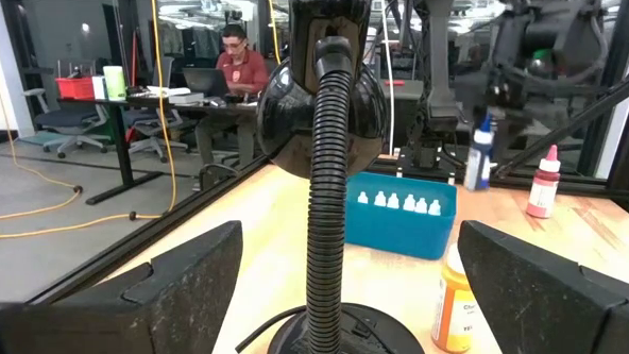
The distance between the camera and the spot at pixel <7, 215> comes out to 8 ft.
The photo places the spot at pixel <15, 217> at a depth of 8 ft.
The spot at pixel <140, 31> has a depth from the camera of 12 ft.
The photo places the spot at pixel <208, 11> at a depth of 12 ft.
